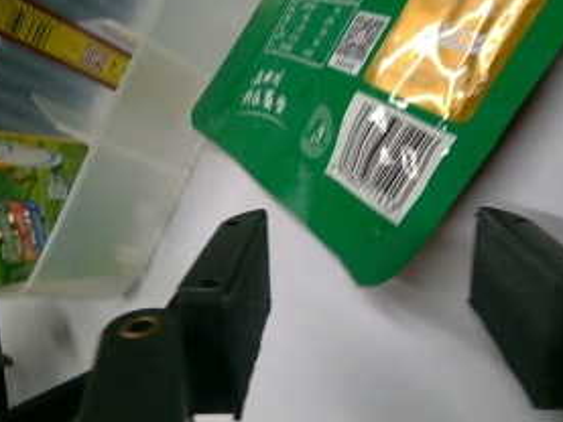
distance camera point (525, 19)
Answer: 10.8 cm, roughly.
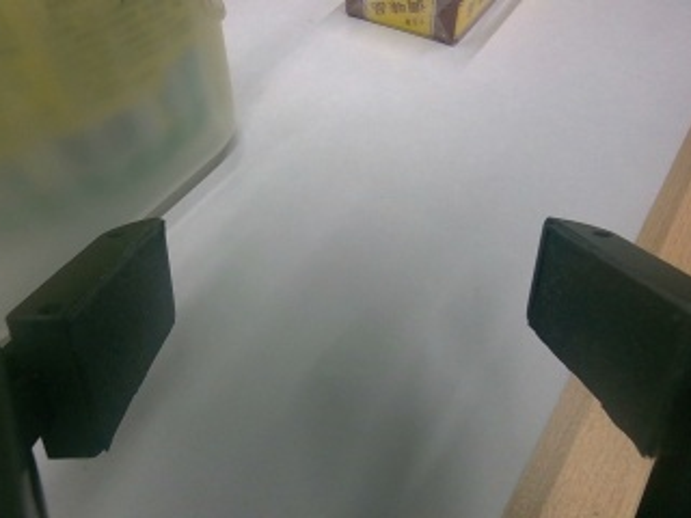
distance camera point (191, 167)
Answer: 17.0 cm, roughly.
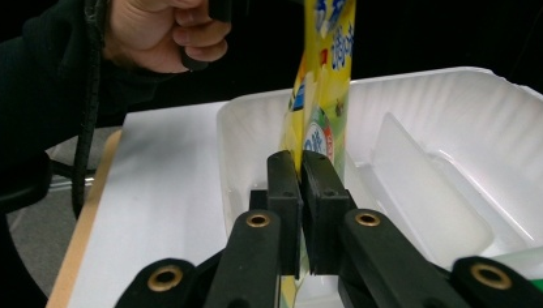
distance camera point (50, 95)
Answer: 23.3 cm, roughly.
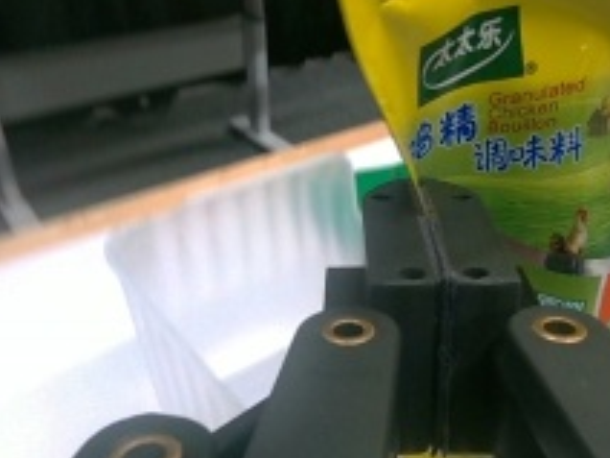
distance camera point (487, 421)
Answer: 8.7 cm, roughly.
